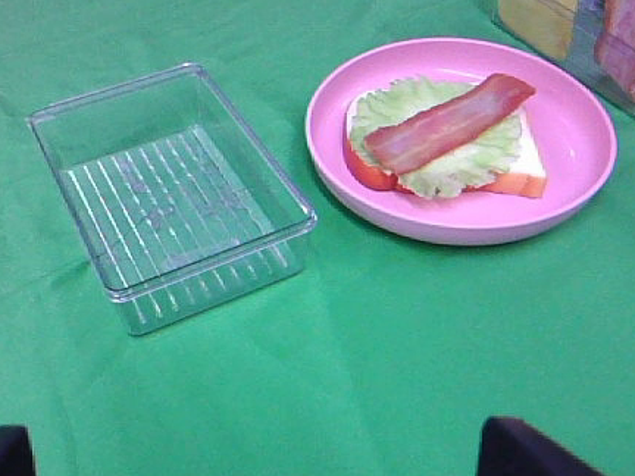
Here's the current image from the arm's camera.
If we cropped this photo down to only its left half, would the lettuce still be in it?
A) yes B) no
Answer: B) no
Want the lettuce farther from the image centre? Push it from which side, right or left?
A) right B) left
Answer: B) left
